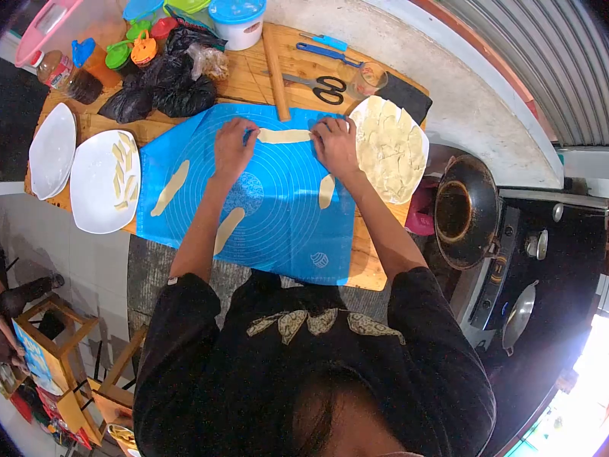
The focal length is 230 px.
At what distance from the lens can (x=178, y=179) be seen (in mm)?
432

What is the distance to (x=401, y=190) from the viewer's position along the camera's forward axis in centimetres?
52.2

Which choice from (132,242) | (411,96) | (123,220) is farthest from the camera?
(132,242)

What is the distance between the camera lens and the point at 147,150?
40.0 centimetres

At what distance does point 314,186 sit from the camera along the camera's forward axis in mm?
498

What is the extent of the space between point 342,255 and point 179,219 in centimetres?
37.0

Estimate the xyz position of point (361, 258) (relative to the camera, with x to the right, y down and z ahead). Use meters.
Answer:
(0.137, 0.071, 0.549)

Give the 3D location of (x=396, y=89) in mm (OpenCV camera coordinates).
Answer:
(236, -358, 490)

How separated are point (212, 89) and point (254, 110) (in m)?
0.107

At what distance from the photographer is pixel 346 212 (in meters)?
0.521

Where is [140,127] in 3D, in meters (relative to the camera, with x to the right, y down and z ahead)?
(-0.358, -0.220, 0.384)

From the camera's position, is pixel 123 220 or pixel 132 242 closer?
pixel 123 220

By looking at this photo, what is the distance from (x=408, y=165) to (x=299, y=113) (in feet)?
0.956

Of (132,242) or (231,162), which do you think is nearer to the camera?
(231,162)

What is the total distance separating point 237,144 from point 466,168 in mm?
997

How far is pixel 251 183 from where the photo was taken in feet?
1.534

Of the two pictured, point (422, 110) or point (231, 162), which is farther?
point (422, 110)

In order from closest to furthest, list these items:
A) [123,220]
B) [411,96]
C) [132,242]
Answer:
[123,220] → [411,96] → [132,242]

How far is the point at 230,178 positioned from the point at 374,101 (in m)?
0.371

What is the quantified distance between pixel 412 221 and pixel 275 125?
0.845 metres

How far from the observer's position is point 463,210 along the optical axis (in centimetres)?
90.2

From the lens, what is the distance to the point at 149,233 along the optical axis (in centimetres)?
42.9

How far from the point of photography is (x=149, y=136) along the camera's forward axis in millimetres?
396
